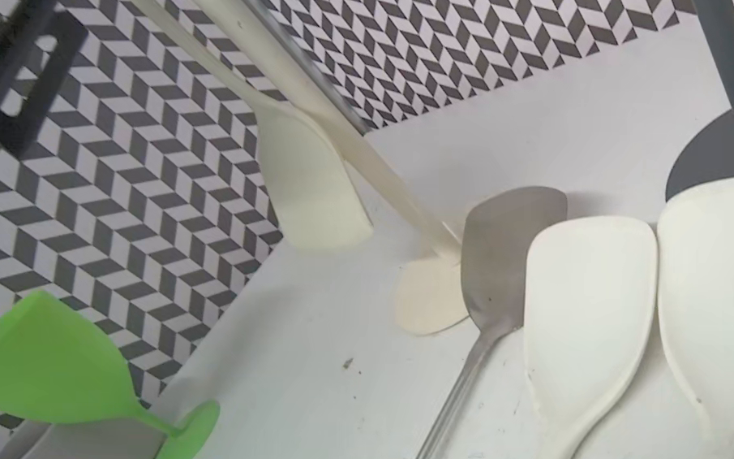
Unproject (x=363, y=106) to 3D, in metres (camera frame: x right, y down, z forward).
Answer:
(0.004, -0.169, 0.850)

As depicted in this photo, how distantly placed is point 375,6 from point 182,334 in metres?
0.46

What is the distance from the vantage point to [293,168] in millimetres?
393

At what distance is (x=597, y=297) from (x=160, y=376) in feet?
2.07

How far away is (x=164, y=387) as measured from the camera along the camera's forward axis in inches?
30.73

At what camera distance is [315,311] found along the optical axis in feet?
1.84

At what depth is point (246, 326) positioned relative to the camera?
2.173 ft

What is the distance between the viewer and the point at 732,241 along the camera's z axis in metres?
0.22

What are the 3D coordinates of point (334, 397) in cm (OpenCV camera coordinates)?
(-1.9, 11.9, 43.8)

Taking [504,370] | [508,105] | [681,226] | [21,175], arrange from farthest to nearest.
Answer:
1. [21,175]
2. [508,105]
3. [504,370]
4. [681,226]

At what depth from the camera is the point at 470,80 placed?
2.250 ft

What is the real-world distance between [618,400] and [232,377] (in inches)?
16.80

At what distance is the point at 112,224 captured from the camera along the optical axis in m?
0.78

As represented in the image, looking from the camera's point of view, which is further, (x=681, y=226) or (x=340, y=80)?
(x=340, y=80)

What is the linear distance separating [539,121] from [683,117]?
15.4 centimetres

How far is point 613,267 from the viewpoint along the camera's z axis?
0.904 ft

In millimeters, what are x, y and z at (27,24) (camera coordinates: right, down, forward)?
(-161, -97, 344)

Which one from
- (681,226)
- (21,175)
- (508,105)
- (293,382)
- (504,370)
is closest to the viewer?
(681,226)

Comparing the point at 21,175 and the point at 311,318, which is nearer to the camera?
the point at 311,318

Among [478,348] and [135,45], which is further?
[135,45]

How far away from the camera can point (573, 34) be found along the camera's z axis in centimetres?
55.2

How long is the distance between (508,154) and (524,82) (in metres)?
0.13

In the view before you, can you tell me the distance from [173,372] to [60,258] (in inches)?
6.79
